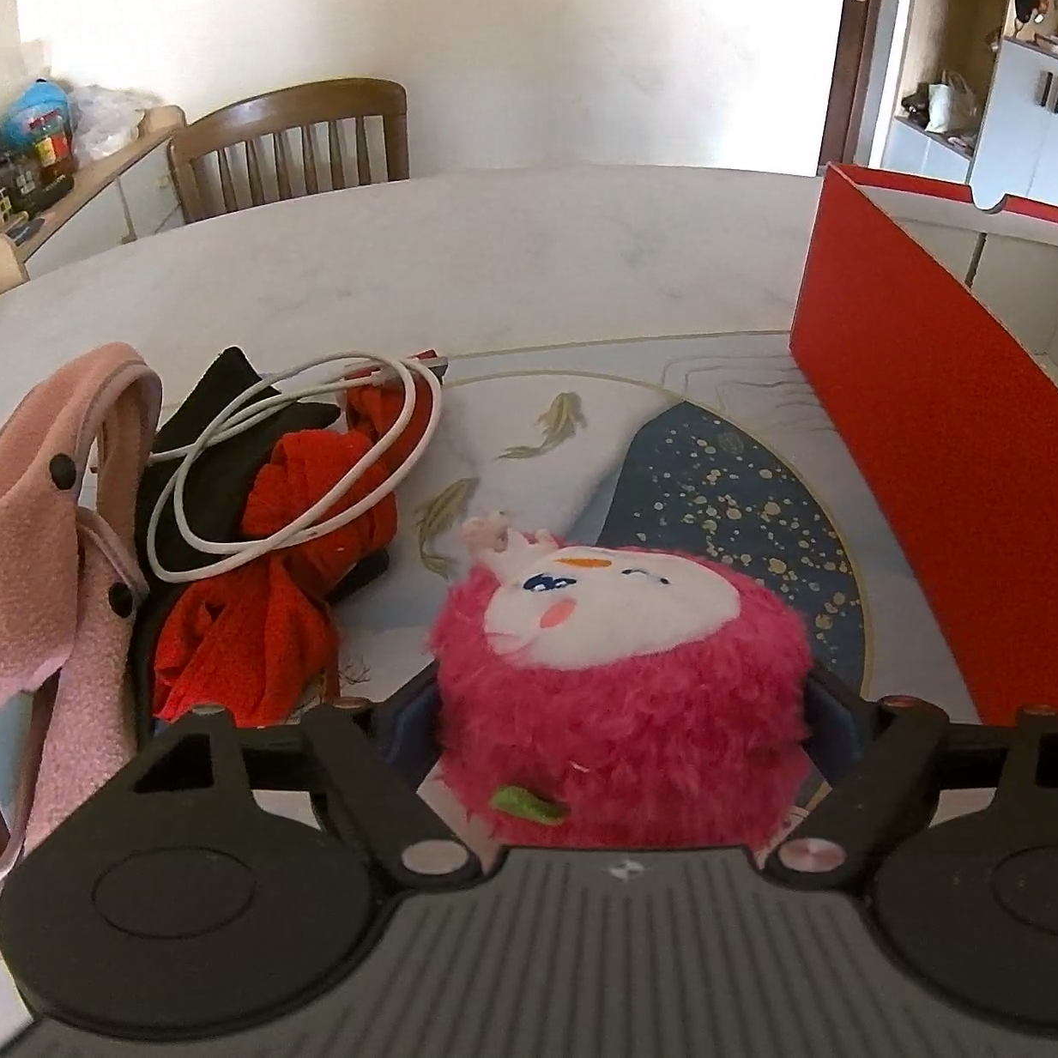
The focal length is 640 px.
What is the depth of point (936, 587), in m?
0.217
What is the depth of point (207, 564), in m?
0.175
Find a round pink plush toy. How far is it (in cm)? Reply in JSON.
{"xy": [623, 695], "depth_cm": 10.7}
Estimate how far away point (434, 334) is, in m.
0.326
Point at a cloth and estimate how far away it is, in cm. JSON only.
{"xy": [246, 637], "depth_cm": 16.6}
